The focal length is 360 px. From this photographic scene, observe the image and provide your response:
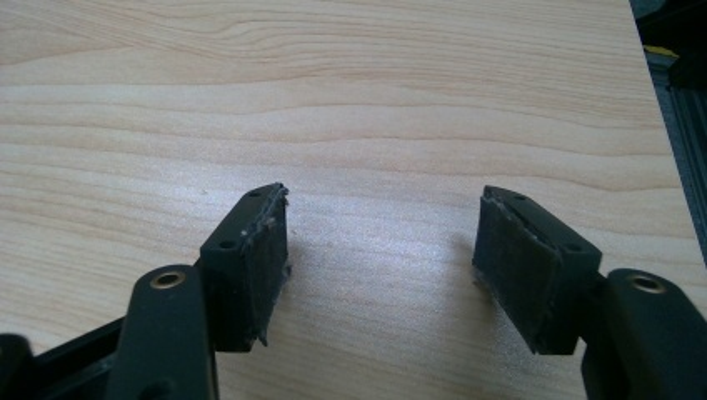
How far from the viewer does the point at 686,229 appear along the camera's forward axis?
114 mm

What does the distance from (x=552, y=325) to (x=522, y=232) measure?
0.02 meters

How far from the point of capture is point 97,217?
0.11m

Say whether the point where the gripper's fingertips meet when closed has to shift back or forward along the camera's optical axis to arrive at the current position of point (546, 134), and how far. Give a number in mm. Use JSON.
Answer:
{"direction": "forward", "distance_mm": 19}

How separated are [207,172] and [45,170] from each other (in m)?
0.06

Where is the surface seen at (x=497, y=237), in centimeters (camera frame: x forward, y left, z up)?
(8.2, -3.3, -0.9)

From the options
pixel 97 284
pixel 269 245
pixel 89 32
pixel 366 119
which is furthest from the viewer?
pixel 89 32

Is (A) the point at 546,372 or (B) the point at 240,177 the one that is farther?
(B) the point at 240,177

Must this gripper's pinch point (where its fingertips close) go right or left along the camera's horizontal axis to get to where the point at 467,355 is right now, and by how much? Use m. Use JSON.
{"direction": "right", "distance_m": 0.021}

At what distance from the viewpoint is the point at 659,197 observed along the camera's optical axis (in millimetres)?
119

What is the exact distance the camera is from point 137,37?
15.4cm

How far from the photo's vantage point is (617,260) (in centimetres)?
10.9

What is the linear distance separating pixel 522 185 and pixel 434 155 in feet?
0.10

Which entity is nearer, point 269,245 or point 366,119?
point 269,245

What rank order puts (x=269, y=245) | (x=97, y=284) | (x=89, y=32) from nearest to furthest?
(x=269, y=245) < (x=97, y=284) < (x=89, y=32)

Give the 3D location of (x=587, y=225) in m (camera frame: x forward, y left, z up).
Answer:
(0.114, -0.074, -0.008)

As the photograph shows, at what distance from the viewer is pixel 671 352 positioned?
0.05 m

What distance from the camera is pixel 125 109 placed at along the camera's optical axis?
135 mm

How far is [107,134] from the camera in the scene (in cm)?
12.9

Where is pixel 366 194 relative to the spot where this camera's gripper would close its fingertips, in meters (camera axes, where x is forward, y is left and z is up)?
(0.006, 0.005, 0.008)

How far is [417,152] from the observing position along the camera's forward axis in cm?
12.7

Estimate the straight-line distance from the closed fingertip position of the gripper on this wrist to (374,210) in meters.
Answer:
0.005

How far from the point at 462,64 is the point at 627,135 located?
0.07 metres

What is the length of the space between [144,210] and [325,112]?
70mm

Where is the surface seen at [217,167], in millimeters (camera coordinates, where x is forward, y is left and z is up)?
(122, 46, 11)

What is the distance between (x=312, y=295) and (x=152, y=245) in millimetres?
51

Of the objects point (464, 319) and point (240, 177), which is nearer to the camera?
point (464, 319)
